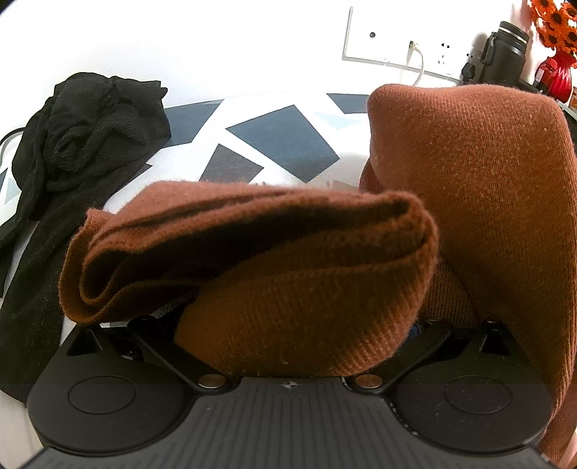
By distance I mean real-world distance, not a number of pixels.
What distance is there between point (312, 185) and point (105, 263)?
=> 19 centimetres.
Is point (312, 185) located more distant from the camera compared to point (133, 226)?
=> Yes.
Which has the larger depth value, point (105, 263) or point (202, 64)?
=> Point (202, 64).
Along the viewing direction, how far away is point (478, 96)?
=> 7 centimetres.
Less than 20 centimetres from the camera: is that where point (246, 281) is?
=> Yes.
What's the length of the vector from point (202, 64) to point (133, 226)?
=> 35 centimetres.
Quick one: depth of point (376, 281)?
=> 5 centimetres.
